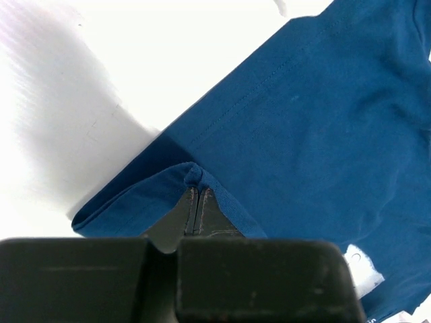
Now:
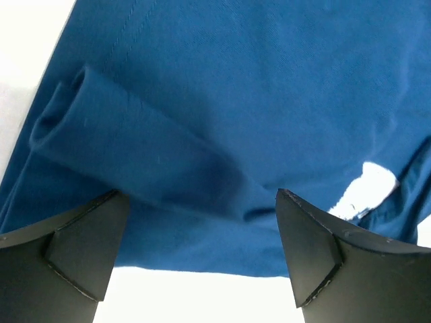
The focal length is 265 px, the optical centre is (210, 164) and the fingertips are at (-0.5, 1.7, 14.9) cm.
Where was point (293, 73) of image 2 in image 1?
[314, 164]
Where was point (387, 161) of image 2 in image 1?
[369, 249]
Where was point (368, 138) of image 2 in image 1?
[356, 225]
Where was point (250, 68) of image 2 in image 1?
[288, 153]
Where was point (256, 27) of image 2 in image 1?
[300, 131]
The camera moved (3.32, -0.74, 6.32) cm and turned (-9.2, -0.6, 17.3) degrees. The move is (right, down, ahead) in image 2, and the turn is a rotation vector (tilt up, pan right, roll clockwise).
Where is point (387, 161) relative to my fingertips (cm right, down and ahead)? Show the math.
Same point in image 1: (369, 249)
Lens distortion: small
Without the rotation = (369, 249) rotated by (9.2, 0.6, -17.3) degrees = (381, 155)
Shift in x = 381 − 387 = -6 px, too small to triangulate
Depth ≈ 28.4 cm
Right of the camera ≈ 19.2 cm
Down from the camera ≈ -0.2 cm
Offset = (right, down, depth) − fingertips = (19.2, -0.2, 28.4) − (-0.5, 1.7, 14.9) = (19.7, -1.9, 13.5) cm
Would the fingertips close on that exact spot? no
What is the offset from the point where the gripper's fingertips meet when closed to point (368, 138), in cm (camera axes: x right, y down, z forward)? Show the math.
Same point in image 1: (356, 225)
Lens distortion: small
Without the rotation = (356, 225) rotated by (9.2, 0.6, -17.3) degrees = (363, 136)
Shift in x = 363 − 368 = -5 px, too small to triangulate
Depth ≈ 23.7 cm
Right of the camera ≈ 14.3 cm
Down from the camera ≈ -2.3 cm
Offset = (right, down, depth) − fingertips = (14.3, -2.3, 23.7) − (-0.5, 1.7, 14.9) = (14.8, -4.0, 8.8) cm
Would the fingertips close on that exact spot? no
